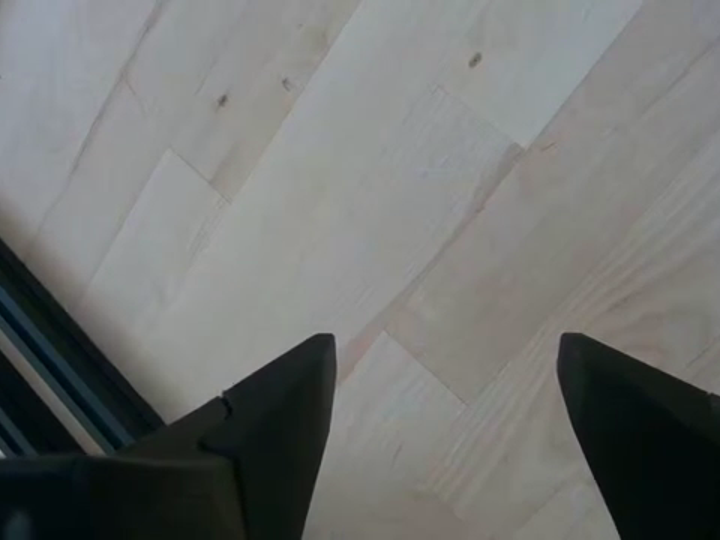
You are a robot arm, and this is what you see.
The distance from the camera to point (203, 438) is 6 centimetres.
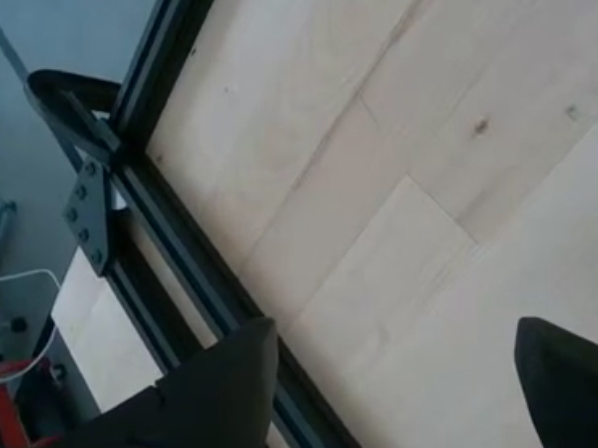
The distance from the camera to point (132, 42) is 186 centimetres.
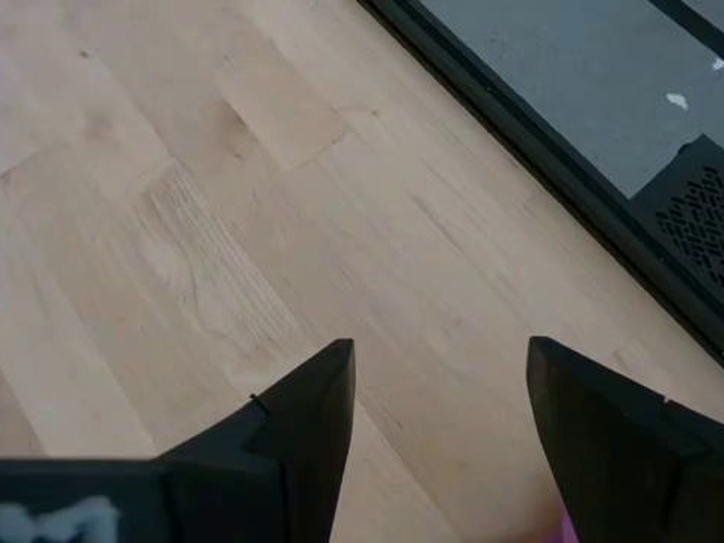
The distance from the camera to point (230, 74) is 32 centimetres.
